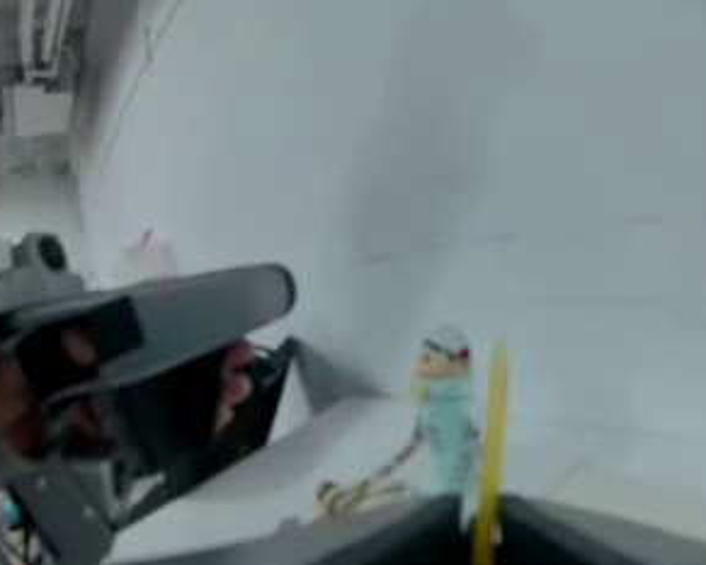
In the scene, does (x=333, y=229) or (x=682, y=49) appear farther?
(x=333, y=229)

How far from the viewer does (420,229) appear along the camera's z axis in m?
0.616

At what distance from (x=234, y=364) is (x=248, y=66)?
3.218 feet

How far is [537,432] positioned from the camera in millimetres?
486

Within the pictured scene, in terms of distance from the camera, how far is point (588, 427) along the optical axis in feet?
1.469

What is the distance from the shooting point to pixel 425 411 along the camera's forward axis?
0.407 metres

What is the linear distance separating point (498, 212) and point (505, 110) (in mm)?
146

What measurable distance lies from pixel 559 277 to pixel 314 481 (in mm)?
488

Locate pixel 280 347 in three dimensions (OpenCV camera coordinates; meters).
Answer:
(-0.174, 0.150, 0.881)

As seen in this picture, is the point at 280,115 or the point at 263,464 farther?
the point at 280,115

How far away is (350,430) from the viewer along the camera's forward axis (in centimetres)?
68.4

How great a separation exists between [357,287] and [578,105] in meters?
0.530

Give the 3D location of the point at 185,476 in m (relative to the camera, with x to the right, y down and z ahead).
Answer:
(-0.302, 0.315, 0.587)

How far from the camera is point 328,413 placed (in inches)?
31.18

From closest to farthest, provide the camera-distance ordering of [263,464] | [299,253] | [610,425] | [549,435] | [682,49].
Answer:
1. [682,49]
2. [610,425]
3. [549,435]
4. [263,464]
5. [299,253]

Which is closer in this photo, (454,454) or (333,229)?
(454,454)

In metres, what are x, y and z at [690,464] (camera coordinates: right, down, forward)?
(0.403, 0.228, 0.287)

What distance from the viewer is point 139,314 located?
0.417 ft

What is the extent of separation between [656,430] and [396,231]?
540mm

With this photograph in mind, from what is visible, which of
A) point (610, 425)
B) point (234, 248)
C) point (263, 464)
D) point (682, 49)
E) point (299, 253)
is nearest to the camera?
point (682, 49)

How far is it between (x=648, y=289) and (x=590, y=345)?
11.7 cm

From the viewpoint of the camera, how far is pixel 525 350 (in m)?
0.509

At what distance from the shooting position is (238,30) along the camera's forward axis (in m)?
0.943
